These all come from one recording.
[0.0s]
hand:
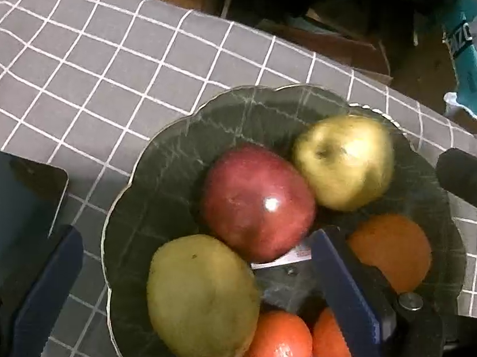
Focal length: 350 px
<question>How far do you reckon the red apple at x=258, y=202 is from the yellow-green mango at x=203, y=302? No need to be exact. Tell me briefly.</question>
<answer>I get 60 mm.</answer>
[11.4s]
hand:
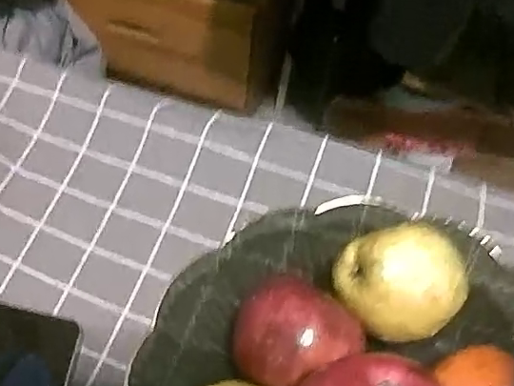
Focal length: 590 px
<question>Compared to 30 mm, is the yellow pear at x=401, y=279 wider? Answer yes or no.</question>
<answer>yes</answer>
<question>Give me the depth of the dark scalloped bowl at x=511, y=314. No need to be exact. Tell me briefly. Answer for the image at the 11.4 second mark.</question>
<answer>Approximately 328 mm.</answer>
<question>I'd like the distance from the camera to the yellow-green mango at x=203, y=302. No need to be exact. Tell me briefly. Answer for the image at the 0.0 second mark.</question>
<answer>It's roughly 161 mm from the lens.</answer>
